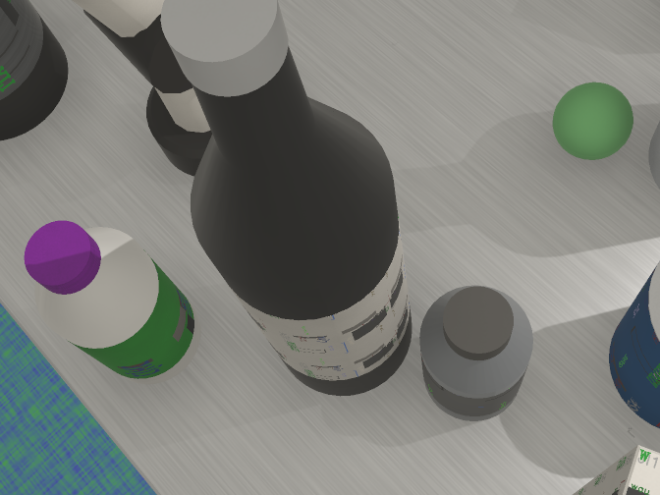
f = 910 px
The camera sees the spot at 36,122 at a depth of 57.7 cm.
With the bottle at 474,352 set to zero depth, the spot at 638,412 sits at 7.4 cm.
The spot at 658,279 sits 38.8 cm from the camera.
In camera coordinates, the ball at 592,121 has a depth of 49.1 cm.
